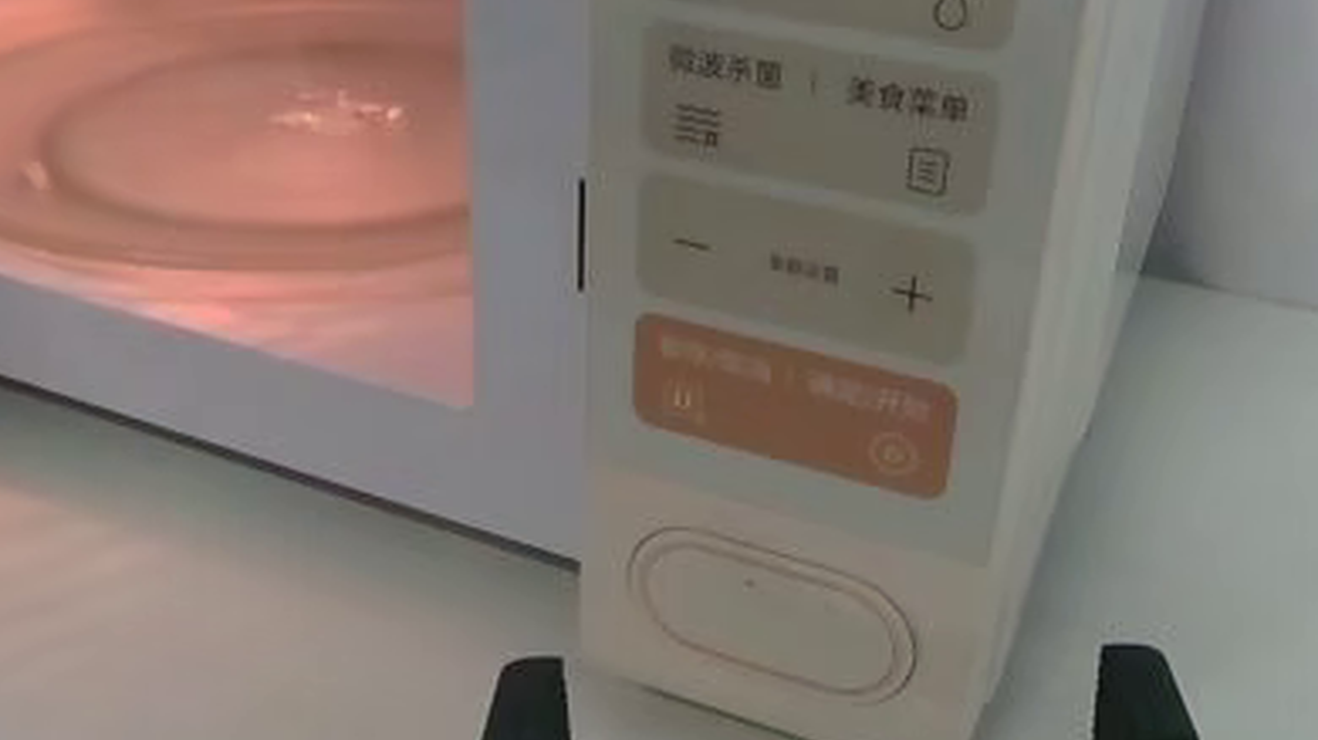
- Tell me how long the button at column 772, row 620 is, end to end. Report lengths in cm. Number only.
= 5.7
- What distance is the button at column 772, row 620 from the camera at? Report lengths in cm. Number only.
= 25.2
